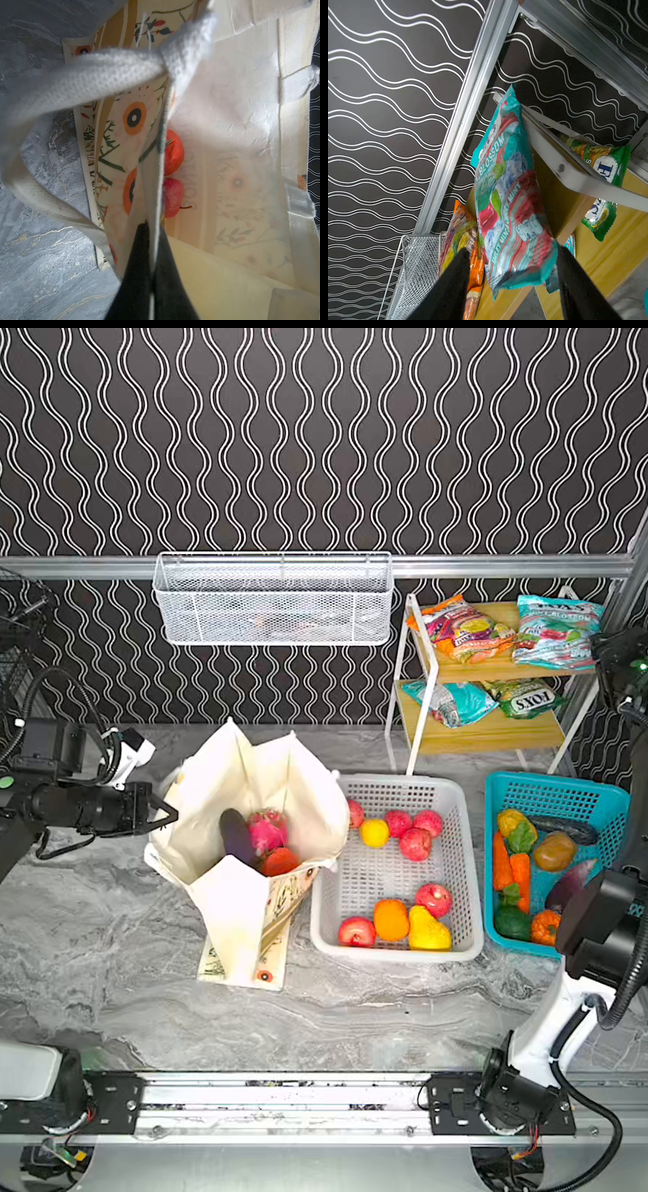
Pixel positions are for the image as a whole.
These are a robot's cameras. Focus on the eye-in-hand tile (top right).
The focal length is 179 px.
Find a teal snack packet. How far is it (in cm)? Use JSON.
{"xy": [509, 194], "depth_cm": 13.2}
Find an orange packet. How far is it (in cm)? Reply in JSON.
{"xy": [460, 238], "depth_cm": 23.0}
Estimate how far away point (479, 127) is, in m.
0.334
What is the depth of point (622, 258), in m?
0.249
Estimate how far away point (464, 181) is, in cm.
39.8
